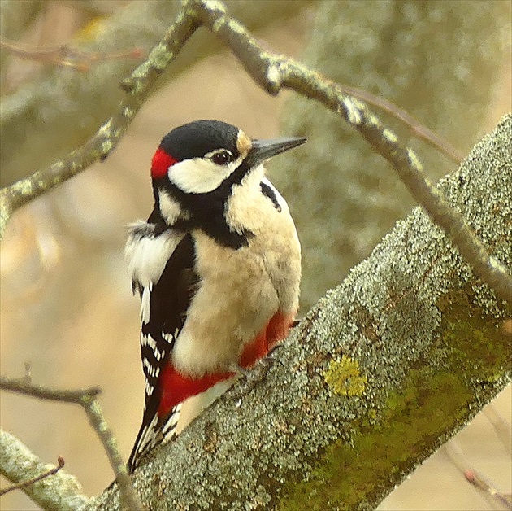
depth from camera for the woodpecker near (210, 267)
Measure in cm. No need to be exact. Write numbers in words.

Fifty-five centimetres

I'd like to know the width of the woodpecker near (210, 267). Measure in cm. No need to be exact. Write numbers in words.

Eight centimetres

Checking: how far is the bare twig near (406, 121) from my camera right now (cm)? No need to be exact. Write numbers in words.

Fifty-four centimetres

